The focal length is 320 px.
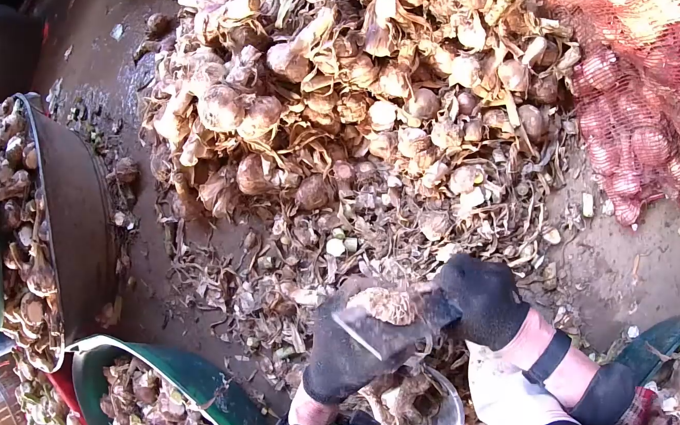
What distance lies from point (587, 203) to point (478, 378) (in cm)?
32.3

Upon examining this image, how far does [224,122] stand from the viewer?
316 mm

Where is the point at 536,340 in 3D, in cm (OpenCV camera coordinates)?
(19.4, 12.7, 25.6)

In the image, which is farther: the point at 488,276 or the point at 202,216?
the point at 202,216

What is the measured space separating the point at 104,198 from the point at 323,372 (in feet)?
2.018

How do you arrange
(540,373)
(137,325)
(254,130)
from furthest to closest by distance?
(137,325)
(254,130)
(540,373)

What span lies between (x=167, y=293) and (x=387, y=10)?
633 mm

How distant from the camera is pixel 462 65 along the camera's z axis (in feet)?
1.197

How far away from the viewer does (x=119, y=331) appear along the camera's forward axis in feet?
2.056

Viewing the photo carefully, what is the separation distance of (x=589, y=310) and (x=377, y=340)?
46.7cm

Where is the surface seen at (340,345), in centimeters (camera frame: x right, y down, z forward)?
(-0.1, 10.5, 23.9)

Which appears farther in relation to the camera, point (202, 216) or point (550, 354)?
point (202, 216)

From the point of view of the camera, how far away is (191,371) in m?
0.487

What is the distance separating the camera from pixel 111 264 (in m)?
0.573

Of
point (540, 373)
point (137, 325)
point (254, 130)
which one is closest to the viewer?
point (540, 373)

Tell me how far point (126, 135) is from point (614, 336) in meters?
1.087

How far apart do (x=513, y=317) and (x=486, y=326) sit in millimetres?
35

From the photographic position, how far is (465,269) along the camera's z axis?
0.278m

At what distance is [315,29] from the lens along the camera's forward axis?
32.8cm

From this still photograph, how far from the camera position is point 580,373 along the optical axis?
0.219 metres

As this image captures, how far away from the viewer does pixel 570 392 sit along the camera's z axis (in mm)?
216

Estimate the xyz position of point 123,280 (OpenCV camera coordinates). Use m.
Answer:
(-0.500, 0.147, 0.600)
